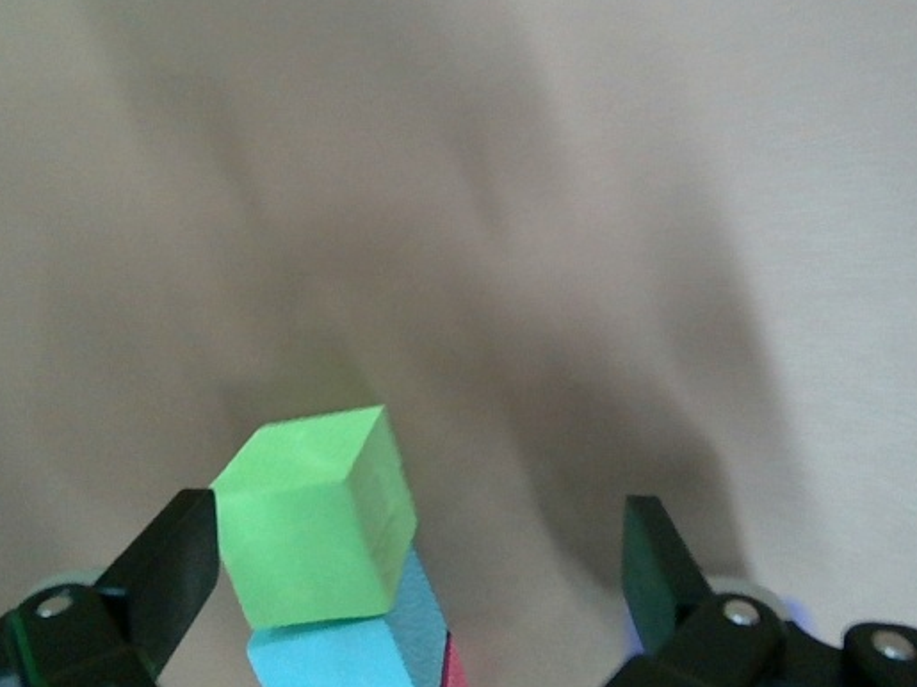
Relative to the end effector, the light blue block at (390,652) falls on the left.
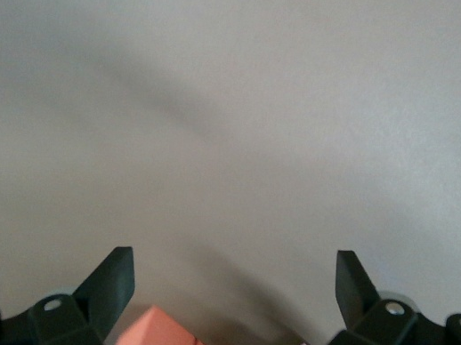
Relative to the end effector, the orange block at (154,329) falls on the left.
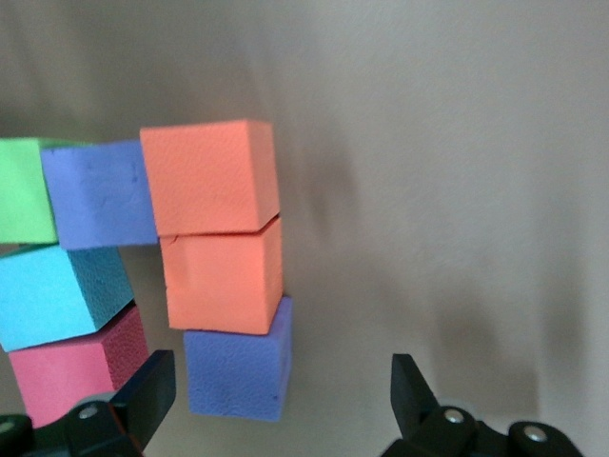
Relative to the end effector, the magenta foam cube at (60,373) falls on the left.
